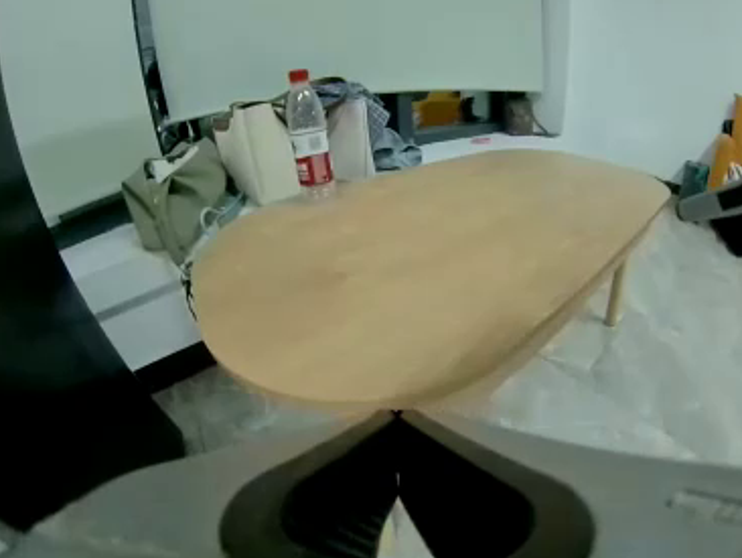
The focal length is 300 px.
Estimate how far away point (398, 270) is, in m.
0.320
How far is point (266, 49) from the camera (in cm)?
74.1
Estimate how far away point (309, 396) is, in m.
0.192
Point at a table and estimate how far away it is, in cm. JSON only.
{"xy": [420, 266], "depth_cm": 32.4}
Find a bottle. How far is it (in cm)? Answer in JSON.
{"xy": [311, 132], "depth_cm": 45.0}
